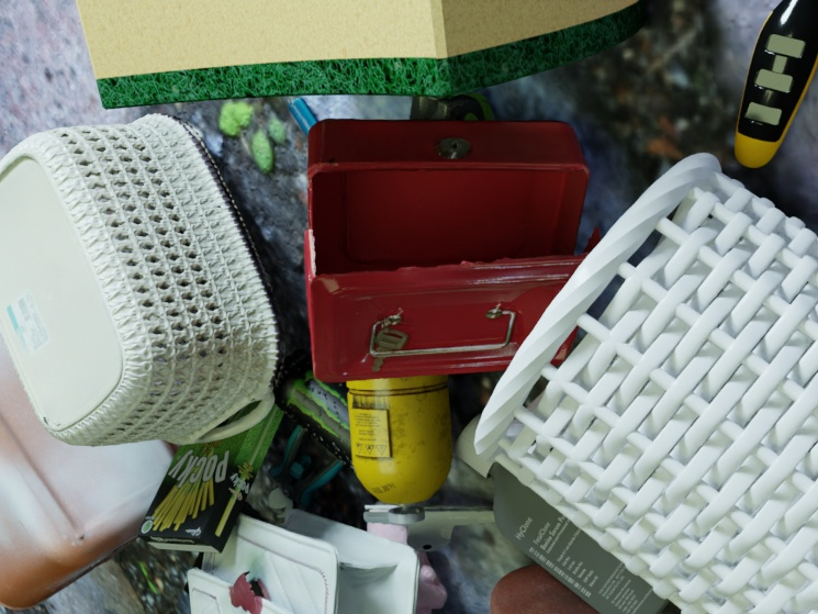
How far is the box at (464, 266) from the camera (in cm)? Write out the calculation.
Edge pixels: (303, 257), (583, 257)
Actual span ~ 15.9 cm
Apparent span = 583 - 303 = 280 px
Focal length ~ 1010 px
Depth = focal length * actual span / apparent span = 1010 * 15.9 / 280 = 57.4 cm
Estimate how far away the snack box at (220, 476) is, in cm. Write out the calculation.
Edge pixels: (273, 402), (205, 552)
Actual span ~ 13.3 cm
Apparent span = sqrt((273 - 205)**2 + (552 - 402)**2) = 165 px
Depth = focal length * actual span / apparent span = 1010 * 13.3 / 165 = 81.4 cm
